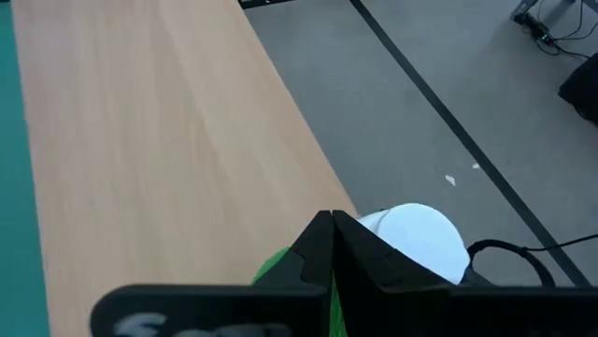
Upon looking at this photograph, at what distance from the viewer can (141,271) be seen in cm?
18.6

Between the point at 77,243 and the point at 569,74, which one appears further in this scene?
the point at 569,74

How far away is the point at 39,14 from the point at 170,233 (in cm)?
24.6

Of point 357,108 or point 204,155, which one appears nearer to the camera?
point 204,155

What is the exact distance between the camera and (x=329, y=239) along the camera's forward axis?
0.08m

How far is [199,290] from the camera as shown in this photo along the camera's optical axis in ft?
0.12

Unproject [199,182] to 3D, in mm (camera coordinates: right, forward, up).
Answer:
(-71, 216, -8)

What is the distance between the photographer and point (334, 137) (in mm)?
1446

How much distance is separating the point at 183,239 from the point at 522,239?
5.165ft

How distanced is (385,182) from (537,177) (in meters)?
0.81

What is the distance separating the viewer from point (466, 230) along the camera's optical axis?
1.31 metres

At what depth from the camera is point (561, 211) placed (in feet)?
4.65

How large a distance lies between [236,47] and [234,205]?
154 mm

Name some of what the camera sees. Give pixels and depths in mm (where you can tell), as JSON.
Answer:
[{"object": "green cap", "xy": [270, 265]}, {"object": "white cap", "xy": [418, 240], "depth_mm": 126}]

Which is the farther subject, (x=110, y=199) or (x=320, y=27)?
(x=320, y=27)

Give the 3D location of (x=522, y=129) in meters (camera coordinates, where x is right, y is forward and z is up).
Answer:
(1.208, 1.624, 0.224)

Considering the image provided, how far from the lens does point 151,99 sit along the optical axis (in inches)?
9.57

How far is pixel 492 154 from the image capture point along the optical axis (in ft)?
5.00
